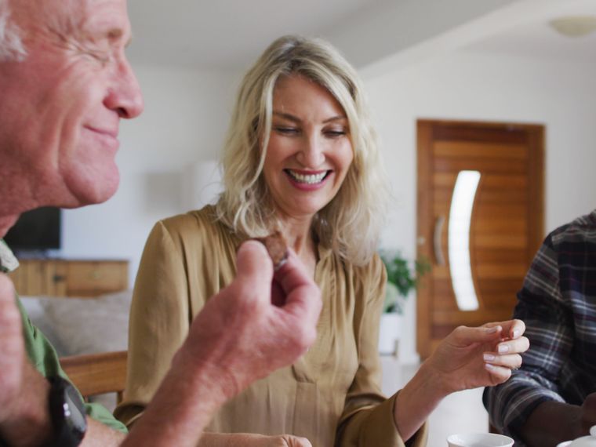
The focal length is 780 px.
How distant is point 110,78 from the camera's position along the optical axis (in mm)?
855

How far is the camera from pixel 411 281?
6.51 metres

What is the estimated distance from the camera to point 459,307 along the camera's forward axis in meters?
7.37

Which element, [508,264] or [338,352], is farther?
[508,264]

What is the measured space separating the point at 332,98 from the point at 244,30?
4875mm

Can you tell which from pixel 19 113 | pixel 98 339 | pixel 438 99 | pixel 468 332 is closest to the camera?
pixel 19 113

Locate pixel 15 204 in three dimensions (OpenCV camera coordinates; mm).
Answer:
(-297, -20, 839)

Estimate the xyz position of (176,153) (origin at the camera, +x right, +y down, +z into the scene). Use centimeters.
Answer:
(-118, -69, 773)

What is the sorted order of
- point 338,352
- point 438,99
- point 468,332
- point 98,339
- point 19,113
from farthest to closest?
point 438,99 > point 98,339 > point 338,352 > point 468,332 > point 19,113

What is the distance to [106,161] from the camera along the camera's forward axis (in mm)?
855

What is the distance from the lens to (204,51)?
23.4 feet

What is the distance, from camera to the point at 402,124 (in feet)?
23.2

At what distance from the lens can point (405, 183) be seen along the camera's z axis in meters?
7.10

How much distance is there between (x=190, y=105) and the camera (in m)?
7.80

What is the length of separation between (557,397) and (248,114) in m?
0.89

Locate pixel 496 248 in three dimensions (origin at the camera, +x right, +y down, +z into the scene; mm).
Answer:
(1927, 240, 7474)

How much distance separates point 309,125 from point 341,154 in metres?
0.09

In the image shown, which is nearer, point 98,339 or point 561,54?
point 98,339

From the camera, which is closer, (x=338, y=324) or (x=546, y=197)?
(x=338, y=324)

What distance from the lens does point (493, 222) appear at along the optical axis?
24.5ft

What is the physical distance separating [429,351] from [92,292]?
3.10 m

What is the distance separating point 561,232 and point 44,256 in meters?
6.02

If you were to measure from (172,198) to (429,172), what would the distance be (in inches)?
98.9
